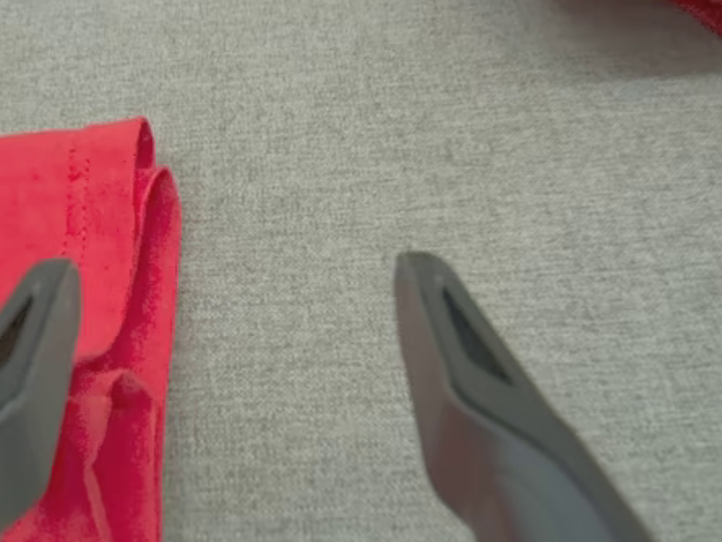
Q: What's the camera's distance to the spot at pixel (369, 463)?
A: Approx. 162mm
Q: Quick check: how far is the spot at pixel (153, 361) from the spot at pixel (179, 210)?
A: Approx. 41mm
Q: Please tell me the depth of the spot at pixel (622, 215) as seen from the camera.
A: Approx. 199mm
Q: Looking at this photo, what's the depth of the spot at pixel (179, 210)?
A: Approx. 188mm
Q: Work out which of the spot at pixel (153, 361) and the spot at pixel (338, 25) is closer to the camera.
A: The spot at pixel (153, 361)
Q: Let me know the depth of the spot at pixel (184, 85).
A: Approx. 220mm
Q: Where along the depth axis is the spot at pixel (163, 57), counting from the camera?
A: Approx. 226mm
